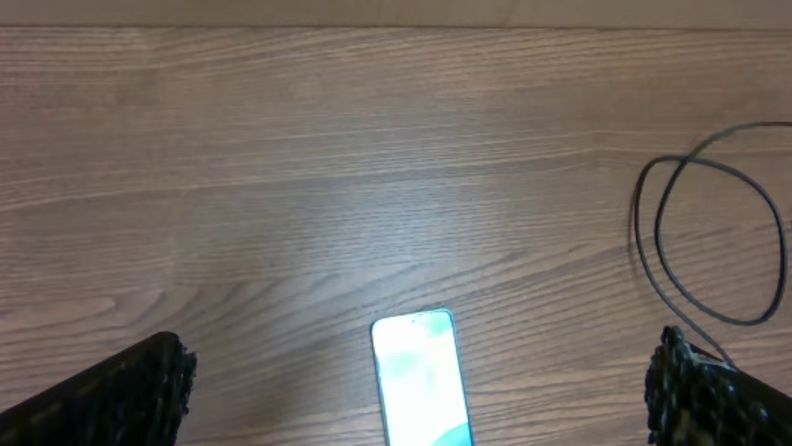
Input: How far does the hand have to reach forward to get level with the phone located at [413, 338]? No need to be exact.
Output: ~27 centimeters.
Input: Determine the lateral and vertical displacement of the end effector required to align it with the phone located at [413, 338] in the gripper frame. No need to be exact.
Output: Left by 1 centimeter, then down by 24 centimeters.
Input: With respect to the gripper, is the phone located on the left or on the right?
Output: Left.
